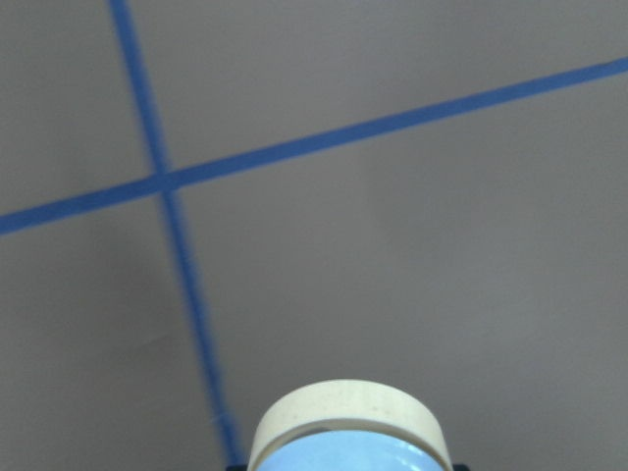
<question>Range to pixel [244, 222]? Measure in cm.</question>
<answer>~27.3 centimetres</answer>
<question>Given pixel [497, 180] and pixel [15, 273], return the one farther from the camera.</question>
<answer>pixel [497, 180]</answer>
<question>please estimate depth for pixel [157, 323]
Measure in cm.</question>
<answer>~26.3 centimetres</answer>
